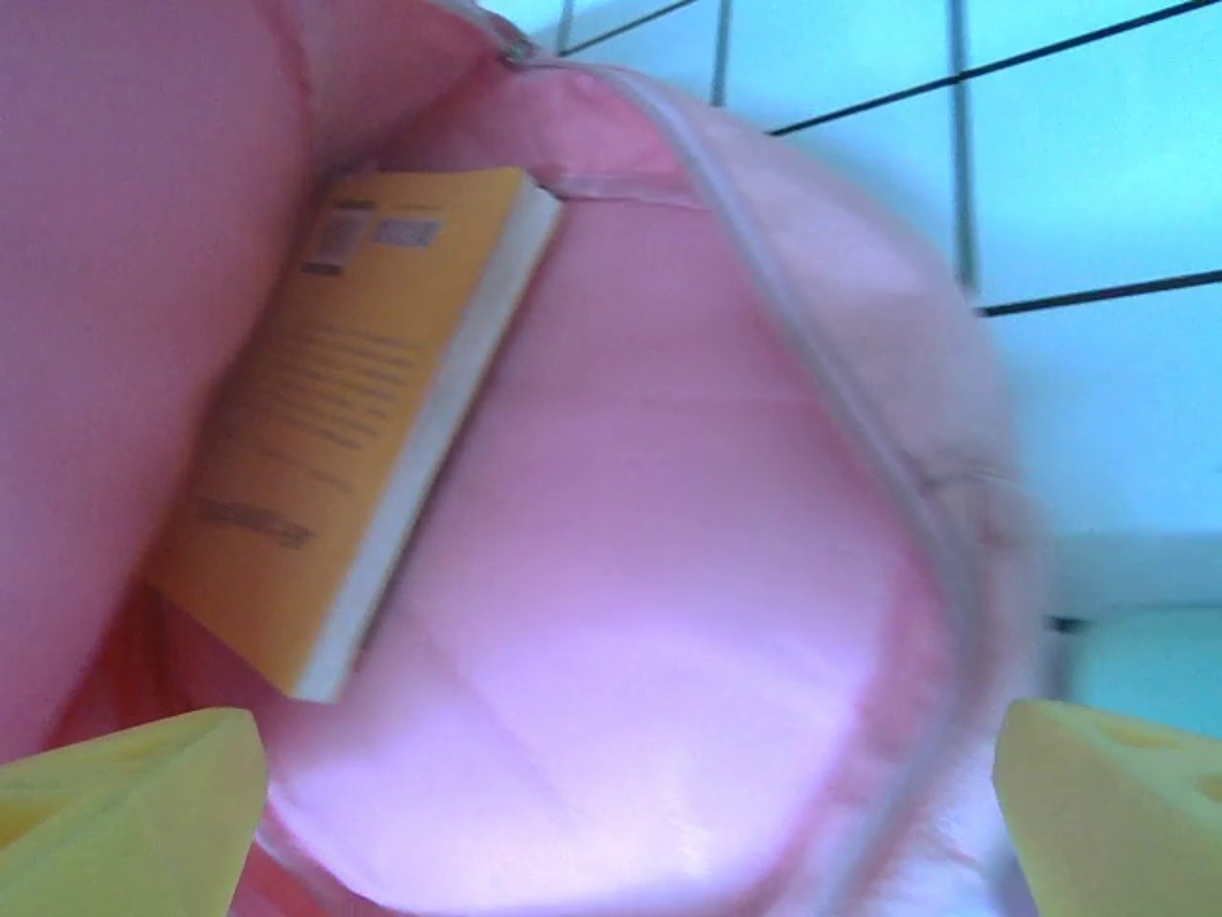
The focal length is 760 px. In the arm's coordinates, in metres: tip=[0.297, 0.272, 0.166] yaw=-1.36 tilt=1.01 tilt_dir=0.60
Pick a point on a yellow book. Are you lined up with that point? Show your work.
Yellow book: pixel (346, 400)
Spot straight below the gripper: (865, 776)
Gap right in the picture ≈ -0.176 m
Gap up in the picture ≈ 0.145 m
Picture right, in the arm's axes = (cos(yaw), sin(yaw)) = (cos(-1.36), sin(-1.36)) = (0.209, -0.978)
Picture up, in the arm's axes = (-sin(yaw), cos(yaw)) = (0.978, 0.209)
Move = gap right × picture right + gap up × picture up = -0.176 × (0.209, -0.978) + 0.145 × (0.978, 0.209) = (0.105, 0.202) m
Target = tip + move = (0.297, 0.272) + (0.105, 0.202) = (0.402, 0.474) m
Distance to move = √(0.105² + 0.202²) = 0.228 m
Lined up (within 0.02 m)? 0.228 ≥ 0.02, so no
